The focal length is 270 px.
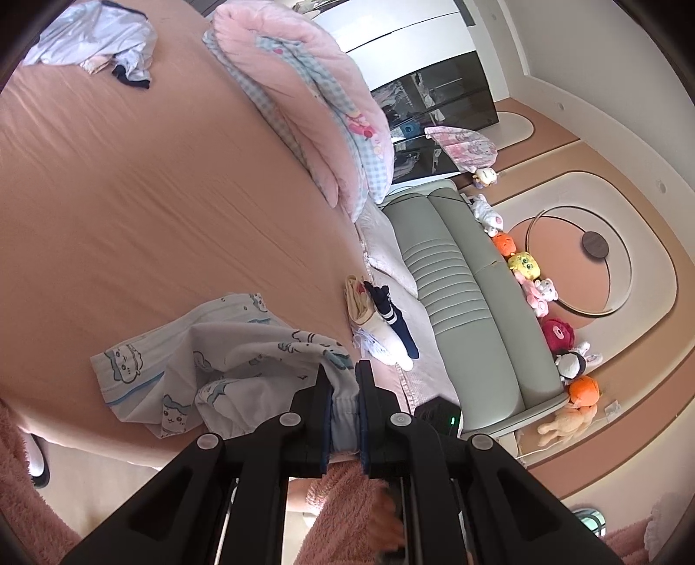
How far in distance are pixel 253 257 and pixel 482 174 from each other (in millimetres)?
1939

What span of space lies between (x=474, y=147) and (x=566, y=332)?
1651 millimetres

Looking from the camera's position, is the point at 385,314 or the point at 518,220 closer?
the point at 385,314

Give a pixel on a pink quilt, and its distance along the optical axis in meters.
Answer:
(313,100), 0.690 meters

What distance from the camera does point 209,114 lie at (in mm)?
449

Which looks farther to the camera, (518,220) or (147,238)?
(518,220)

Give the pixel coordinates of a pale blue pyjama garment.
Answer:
(226, 360)

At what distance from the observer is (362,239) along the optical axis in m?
1.166

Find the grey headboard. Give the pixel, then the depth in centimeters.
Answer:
[469,304], 127.7 centimeters

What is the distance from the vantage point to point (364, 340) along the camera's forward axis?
0.655 meters

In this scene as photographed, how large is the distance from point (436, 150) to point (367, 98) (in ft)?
6.389

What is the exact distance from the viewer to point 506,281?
4.157 feet

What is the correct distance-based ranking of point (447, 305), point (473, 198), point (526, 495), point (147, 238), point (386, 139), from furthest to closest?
1. point (473, 198)
2. point (447, 305)
3. point (386, 139)
4. point (147, 238)
5. point (526, 495)

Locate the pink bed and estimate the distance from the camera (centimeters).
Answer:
(152,195), 26.2 centimeters

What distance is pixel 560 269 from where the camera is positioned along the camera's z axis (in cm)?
123.0

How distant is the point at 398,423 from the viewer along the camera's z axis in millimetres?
78

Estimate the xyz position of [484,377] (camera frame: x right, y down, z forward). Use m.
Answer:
(0.651, 0.363, 1.088)

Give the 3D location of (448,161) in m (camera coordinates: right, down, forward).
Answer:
(0.965, -1.268, 2.127)

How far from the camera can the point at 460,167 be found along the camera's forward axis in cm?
179.4

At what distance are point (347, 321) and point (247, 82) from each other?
86.4 centimetres

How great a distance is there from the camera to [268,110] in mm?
739
